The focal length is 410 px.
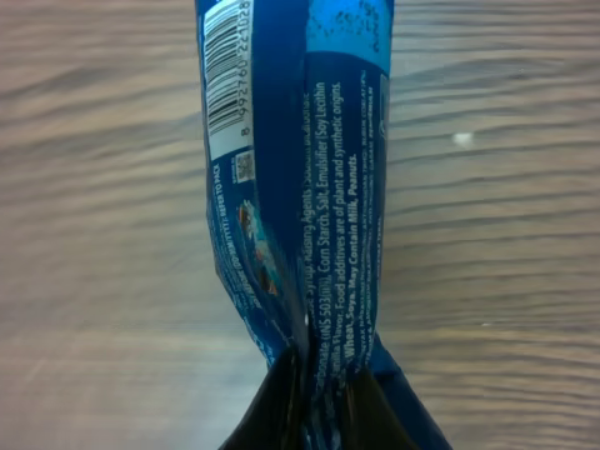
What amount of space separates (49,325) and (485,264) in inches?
8.19

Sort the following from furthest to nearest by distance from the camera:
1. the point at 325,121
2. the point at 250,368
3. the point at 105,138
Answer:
the point at 250,368 → the point at 105,138 → the point at 325,121

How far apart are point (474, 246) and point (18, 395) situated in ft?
0.773

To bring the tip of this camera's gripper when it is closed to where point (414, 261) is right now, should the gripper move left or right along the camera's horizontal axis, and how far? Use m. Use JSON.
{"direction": "right", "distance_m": 0.047}

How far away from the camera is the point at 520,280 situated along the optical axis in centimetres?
18.1

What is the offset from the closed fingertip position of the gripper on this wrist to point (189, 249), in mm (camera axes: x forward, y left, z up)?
(92, 54, 23)

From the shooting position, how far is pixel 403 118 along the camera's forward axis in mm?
167

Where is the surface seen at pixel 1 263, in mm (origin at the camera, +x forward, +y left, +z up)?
(193, 138, -18)

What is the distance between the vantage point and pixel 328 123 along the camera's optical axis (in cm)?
8.0

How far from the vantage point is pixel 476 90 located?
0.535 ft

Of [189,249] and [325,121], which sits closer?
[325,121]

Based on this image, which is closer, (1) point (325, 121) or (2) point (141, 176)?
(1) point (325, 121)

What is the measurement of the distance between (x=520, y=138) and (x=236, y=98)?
0.134 m

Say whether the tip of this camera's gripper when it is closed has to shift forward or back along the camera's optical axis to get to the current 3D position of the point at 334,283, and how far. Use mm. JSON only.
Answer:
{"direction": "back", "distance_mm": 17}

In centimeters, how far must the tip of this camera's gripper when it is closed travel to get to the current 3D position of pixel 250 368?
11.4

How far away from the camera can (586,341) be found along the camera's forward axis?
0.611ft

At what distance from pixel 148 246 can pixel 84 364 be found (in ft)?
0.235

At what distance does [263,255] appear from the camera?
0.276 feet

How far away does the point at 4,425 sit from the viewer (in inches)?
8.48

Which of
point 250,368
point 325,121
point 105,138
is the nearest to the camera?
point 325,121

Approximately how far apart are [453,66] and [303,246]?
0.124m

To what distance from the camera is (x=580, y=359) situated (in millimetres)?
189

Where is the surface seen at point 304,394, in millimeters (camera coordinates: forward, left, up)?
(77, -1, -32)

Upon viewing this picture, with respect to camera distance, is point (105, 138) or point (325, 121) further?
point (105, 138)

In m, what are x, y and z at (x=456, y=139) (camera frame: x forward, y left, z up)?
(0.168, -0.067, 0.036)

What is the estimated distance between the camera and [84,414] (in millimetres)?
211

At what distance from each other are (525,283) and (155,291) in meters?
0.172
